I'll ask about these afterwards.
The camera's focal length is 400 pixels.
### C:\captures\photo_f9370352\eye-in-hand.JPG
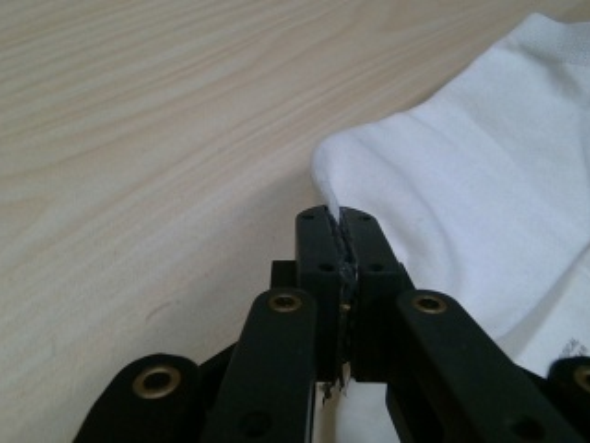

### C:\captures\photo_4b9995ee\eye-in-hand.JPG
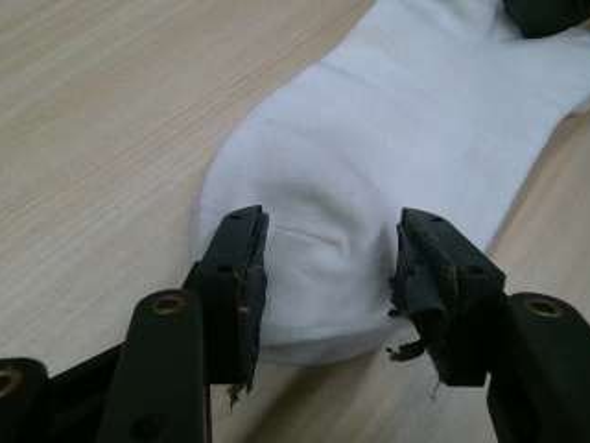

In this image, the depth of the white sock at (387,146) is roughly 0.123 m.
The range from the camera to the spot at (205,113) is 0.138 m.
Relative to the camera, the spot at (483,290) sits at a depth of 0.069 m.
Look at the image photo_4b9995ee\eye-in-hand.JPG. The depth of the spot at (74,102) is 0.134 m.
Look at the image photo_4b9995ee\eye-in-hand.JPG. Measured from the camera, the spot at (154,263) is 0.113 m away.
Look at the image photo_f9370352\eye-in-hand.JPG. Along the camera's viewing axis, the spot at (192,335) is 0.133 m out.
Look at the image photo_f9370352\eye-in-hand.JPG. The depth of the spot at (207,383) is 0.064 m.
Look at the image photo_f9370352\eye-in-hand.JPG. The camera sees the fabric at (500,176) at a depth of 0.170 m.
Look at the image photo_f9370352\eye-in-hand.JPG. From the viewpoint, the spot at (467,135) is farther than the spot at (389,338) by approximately 0.098 m.
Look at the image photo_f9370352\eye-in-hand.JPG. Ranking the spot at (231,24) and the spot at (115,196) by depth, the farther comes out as the spot at (231,24).
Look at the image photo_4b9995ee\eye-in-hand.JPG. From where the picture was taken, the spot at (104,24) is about 0.151 m away.
